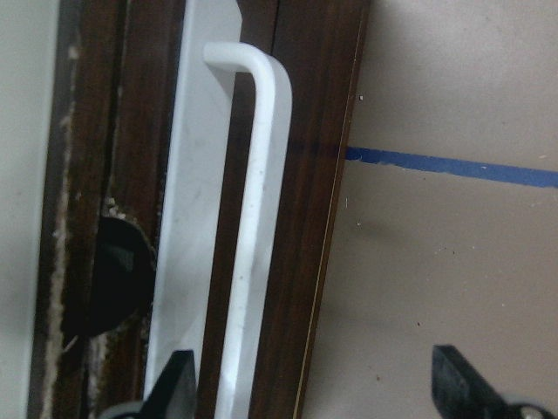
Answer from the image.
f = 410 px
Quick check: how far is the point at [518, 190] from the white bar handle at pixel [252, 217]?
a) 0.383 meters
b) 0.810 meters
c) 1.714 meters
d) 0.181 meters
d) 0.181 meters
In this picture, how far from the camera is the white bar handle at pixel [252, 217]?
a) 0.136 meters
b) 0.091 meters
a) 0.136 meters
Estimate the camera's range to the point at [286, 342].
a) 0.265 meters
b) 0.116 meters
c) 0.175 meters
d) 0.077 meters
a) 0.265 meters
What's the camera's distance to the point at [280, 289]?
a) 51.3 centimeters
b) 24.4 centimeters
b) 24.4 centimeters
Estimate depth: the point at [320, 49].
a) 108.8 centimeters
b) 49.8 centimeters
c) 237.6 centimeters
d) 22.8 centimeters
d) 22.8 centimeters
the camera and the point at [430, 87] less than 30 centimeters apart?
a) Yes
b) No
a) Yes
